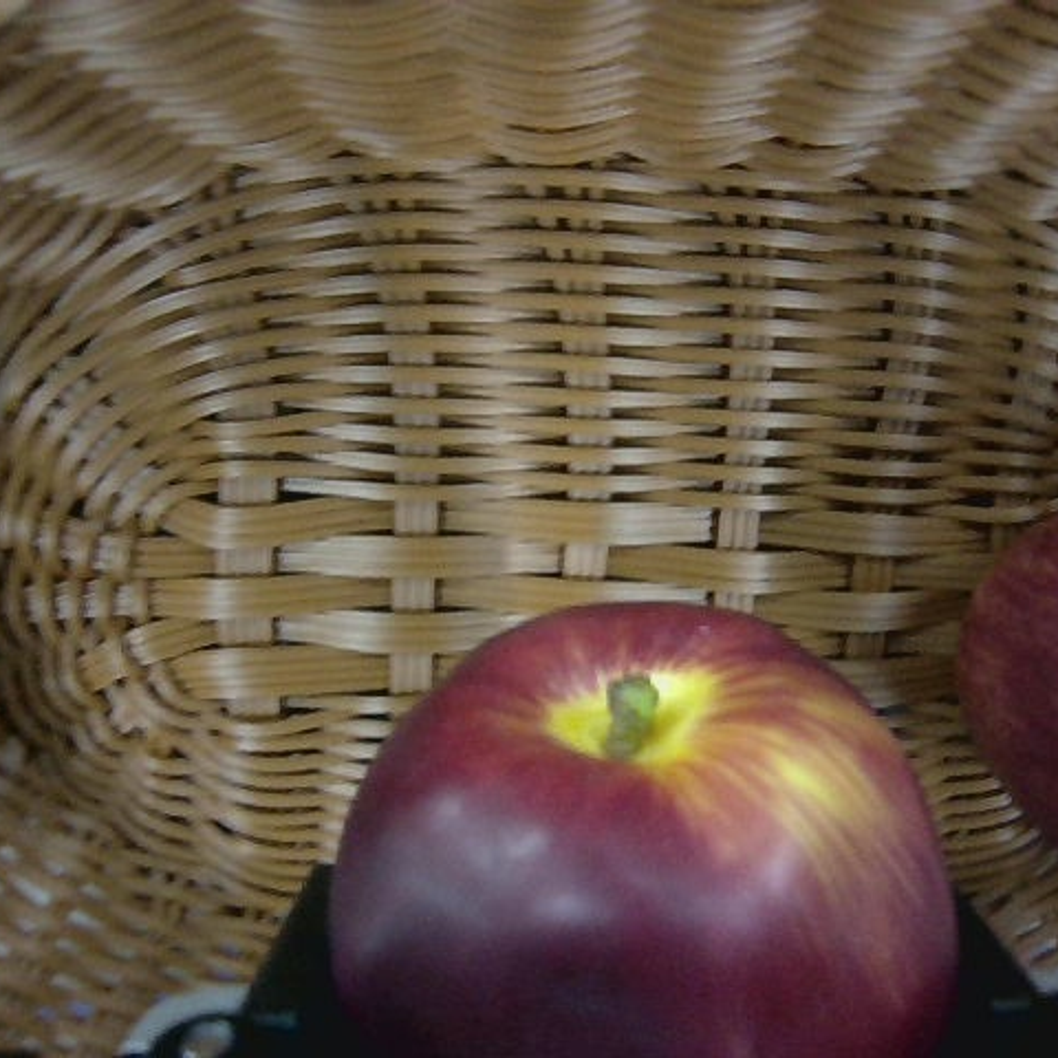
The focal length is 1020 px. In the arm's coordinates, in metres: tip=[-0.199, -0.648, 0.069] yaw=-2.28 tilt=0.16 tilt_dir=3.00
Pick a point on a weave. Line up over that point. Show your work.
Weave: pixel (406, 441)
Spot straight below the gripper: (569, 726)
Offset right in the image ≈ -0.031 m
Offset up in the image ≈ 0.064 m
Image right, in the arm's axes = (cos(yaw), sin(yaw)) = (cos(-2.28), sin(-2.28)) = (-0.651, -0.759)
Image up, in the arm's axes = (-sin(yaw), cos(yaw)) = (0.759, -0.651)
Move = offset right × image right + offset up × image up = -0.031 × (-0.651, -0.759) + 0.064 × (0.759, -0.651) = (0.069, -0.018) m
Goal = tip + move = (-0.199, -0.648) + (0.069, -0.018) = (-0.130, -0.666) m
Distance to move = √(0.069² + (-0.018)²) = 0.071 m
Lined up before moving (within 0.02 m)? 0.071 ≥ 0.02, so no
